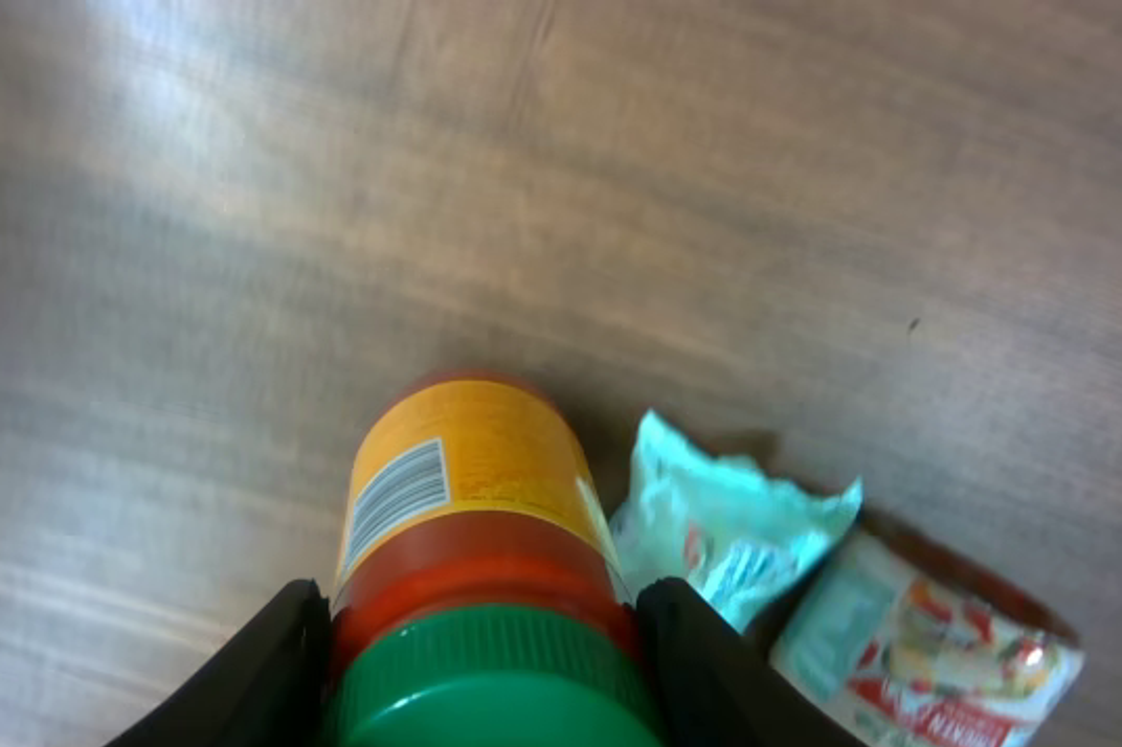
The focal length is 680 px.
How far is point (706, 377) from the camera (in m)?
0.229
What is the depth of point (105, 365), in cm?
22.0
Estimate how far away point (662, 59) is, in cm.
20.6
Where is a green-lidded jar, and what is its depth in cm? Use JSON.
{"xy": [495, 676], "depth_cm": 6.8}
